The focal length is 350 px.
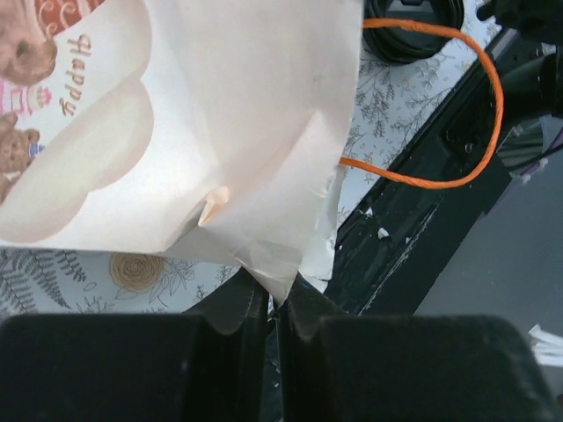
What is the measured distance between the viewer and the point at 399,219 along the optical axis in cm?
36.1

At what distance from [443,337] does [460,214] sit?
40.6 centimetres

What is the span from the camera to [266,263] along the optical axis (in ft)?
0.33

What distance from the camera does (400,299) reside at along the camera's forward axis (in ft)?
1.18

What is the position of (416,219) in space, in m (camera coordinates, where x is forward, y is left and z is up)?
(0.368, -0.152, -0.005)

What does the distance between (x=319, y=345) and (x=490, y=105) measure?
0.46 m

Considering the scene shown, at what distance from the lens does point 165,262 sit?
0.28 metres

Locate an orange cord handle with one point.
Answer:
[500, 106]

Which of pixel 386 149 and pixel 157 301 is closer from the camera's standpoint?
pixel 157 301

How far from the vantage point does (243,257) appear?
0.10m

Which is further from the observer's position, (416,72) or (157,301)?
(416,72)

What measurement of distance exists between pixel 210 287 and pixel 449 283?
268 mm

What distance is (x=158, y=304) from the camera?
275 millimetres

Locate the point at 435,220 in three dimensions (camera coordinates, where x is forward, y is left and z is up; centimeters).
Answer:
(37.5, -17.5, -0.7)

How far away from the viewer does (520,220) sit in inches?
16.84

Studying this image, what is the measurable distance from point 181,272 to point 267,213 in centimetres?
20.7

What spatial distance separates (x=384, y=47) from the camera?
12.75 inches

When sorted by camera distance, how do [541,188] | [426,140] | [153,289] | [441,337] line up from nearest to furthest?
[441,337] → [153,289] → [426,140] → [541,188]
